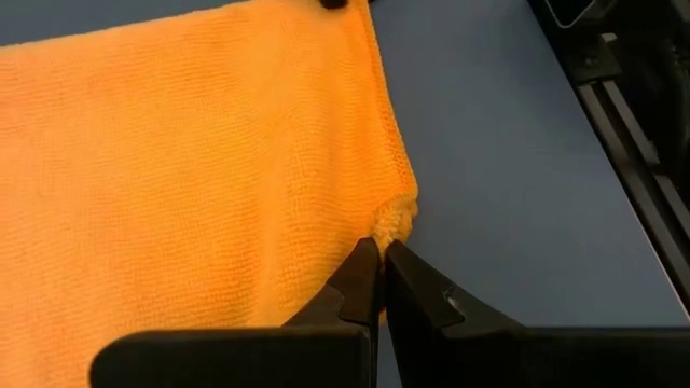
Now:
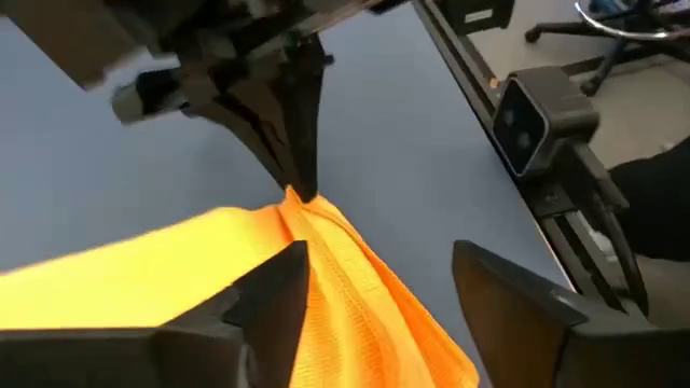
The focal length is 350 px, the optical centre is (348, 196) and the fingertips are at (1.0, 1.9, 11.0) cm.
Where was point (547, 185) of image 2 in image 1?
[586, 49]
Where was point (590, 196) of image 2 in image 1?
[662, 47]
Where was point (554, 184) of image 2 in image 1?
[598, 46]
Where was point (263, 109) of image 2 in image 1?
out of view
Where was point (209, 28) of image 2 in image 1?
out of view
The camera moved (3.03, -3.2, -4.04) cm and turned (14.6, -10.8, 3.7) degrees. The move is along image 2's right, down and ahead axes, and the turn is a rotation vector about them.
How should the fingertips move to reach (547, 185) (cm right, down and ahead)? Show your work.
Match in image 1: (586, 49)
Lens distortion: small
Without the rotation = (586, 49) rotated by (-14.6, 10.8, -3.7) degrees = (663, 114)
Disparity in x = 663 - 547 = 116 px
Pixels from centre = 663 - 348 = 315 px
Depth = (focal length * move right - pixels from centre * move ahead) / disparity = (350 * 3.03 - 315 * (-4.04)) / 116 = (1060.5 - (-1272.6)) / 116 = 2333.1 / 116 = 20.1 cm
Right of the camera = (x - centre x) * depth / focal length = (547 - 348) * 20.1 / 350 = 11.4 cm
Down from the camera = (y - centre y) * depth / focal length = (185 - 196) * 20.1 / 350 = -0.6 cm
From the fingertips = (right, down, depth) - fingertips = (11.4, -0.6, 20.1) - (1.0, 1.9, 11.0) = (10.4, -2.5, 9.1) cm
Between the fingers? no
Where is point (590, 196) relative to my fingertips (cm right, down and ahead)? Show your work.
Match in image 1: (662, 47)
Lens distortion: small
Without the rotation = (662, 47) rotated by (-14.6, 10.8, -3.7) degrees = (758, 101)
Disparity in x = 758 - 590 = 168 px
Pixels from centre = 758 - 348 = 410 px
Depth = (focal length * move right - pixels from centre * move ahead) / disparity = (350 * 3.03 - 410 * (-4.04)) / 168 = (1060.5 - (-1656.4)) / 168 = 2716.9 / 168 = 16.2 cm
Right of the camera = (x - centre x) * depth / focal length = (590 - 348) * 16.2 / 350 = 11.2 cm
Down from the camera = (y - centre y) * depth / focal length = (196 - 196) * 16.2 / 350 = 0.0 cm
From the fingertips = (right, down, depth) - fingertips = (11.2, 0.0, 16.2) - (1.0, 1.9, 11.0) = (10.2, -1.9, 5.2) cm
Between the fingers? no
